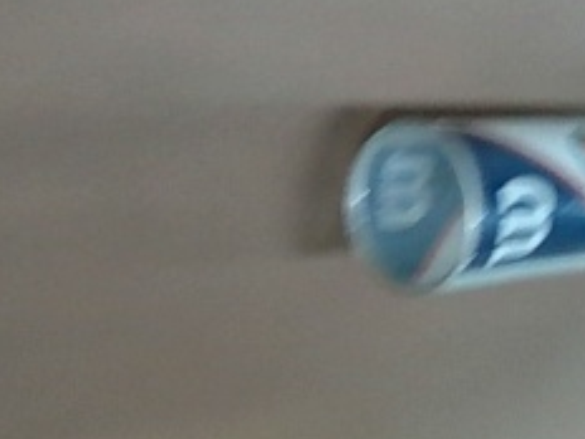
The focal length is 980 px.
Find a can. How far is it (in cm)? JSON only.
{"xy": [460, 205], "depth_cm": 40.1}
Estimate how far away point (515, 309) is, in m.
0.56
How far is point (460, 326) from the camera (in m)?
0.54
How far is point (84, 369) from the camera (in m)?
0.41
